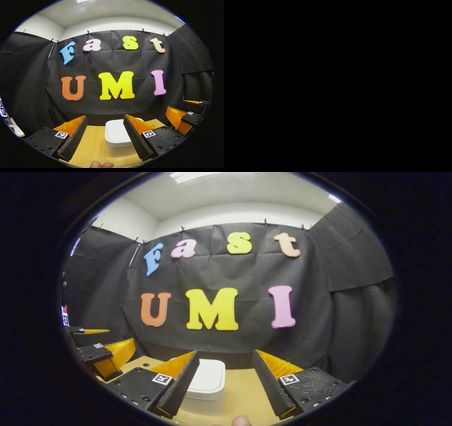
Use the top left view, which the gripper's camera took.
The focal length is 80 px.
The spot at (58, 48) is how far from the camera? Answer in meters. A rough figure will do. Around 0.72 m.
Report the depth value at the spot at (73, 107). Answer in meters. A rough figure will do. Around 0.66 m.
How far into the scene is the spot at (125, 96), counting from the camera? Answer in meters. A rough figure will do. Around 0.70 m.
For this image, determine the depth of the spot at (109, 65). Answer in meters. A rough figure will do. Around 0.72 m.
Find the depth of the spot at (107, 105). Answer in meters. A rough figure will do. Around 0.68 m.
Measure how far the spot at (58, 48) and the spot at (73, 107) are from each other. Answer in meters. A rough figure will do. Around 0.89 m.
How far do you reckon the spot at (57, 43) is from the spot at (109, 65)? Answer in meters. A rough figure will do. Around 0.90 m.
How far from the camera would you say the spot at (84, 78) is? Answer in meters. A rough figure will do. Around 0.70 m.
